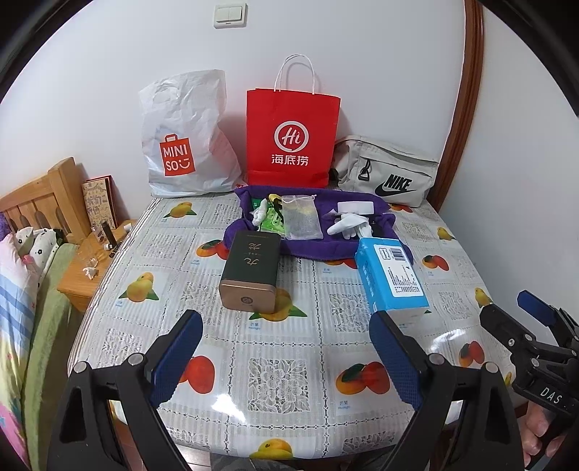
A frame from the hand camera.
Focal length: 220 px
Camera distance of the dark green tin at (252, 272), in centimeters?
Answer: That's 31.1cm.
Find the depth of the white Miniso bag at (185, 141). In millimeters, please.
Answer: It's roughly 416mm from the lens.
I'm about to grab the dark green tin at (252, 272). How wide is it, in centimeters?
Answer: Best guess: 7.8cm.
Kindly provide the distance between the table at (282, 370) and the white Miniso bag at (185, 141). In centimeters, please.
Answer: 48.3cm or so.
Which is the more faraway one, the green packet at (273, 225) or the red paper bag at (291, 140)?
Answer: The red paper bag is further.
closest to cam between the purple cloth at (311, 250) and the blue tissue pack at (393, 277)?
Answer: the blue tissue pack
